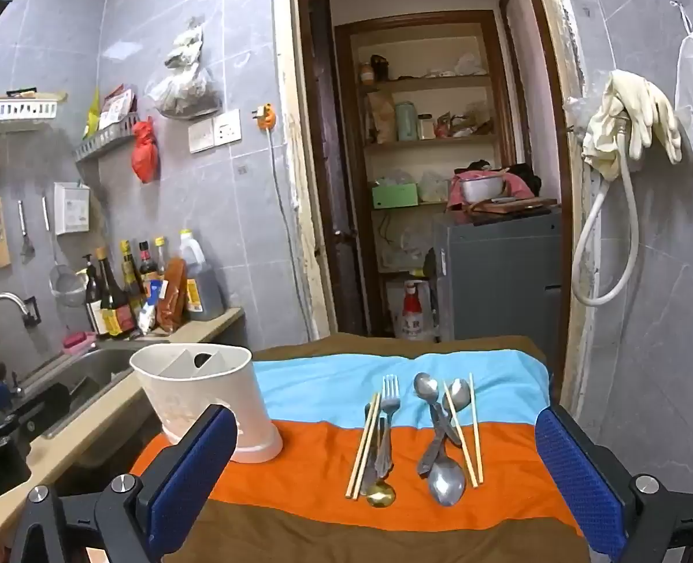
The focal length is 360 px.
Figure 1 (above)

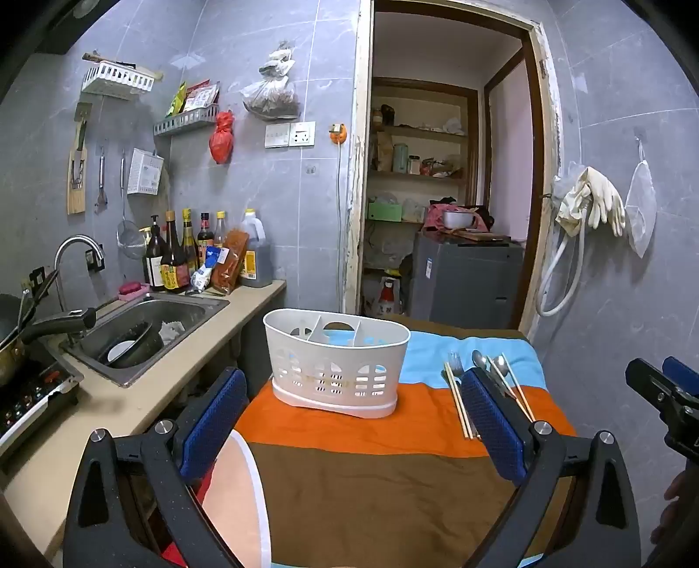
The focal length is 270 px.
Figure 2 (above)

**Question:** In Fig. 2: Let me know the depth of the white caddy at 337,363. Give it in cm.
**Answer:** 31.2

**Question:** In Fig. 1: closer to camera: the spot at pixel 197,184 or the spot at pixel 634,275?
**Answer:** spot at pixel 634,275

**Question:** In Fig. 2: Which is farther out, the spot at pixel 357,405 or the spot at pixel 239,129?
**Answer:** spot at pixel 239,129

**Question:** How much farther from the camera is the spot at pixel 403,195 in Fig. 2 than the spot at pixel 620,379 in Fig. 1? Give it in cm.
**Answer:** 129.9

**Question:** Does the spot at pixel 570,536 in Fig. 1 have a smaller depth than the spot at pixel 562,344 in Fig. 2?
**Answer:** Yes

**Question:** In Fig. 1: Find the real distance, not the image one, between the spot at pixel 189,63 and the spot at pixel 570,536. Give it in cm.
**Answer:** 116.2

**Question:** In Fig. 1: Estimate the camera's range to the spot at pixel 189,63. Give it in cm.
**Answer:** 76.0

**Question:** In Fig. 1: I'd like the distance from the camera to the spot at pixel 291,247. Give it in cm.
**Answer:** 91.6

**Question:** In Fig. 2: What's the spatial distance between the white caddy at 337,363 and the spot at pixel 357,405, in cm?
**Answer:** 7.8

